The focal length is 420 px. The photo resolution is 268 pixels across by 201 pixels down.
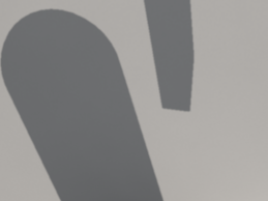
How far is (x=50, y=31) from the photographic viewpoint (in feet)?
0.41

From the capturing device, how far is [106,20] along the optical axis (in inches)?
4.79

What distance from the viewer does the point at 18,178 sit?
145mm

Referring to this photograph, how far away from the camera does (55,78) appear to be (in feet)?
0.43

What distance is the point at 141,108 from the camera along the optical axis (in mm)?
129
